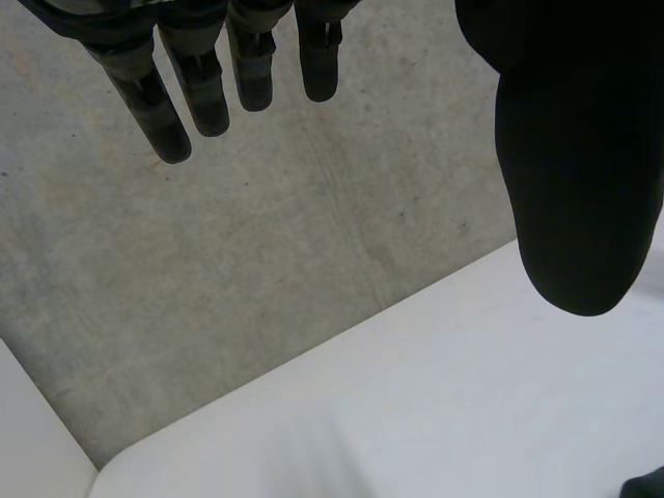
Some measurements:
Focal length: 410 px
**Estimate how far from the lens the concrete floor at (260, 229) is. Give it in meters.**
0.696 meters

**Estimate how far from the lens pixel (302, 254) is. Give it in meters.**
0.724 meters

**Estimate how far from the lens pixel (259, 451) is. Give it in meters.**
0.541 meters

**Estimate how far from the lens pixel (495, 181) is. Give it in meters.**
0.806 meters

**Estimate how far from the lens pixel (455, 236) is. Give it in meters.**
0.802 meters

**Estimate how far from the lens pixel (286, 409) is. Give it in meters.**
0.608 meters

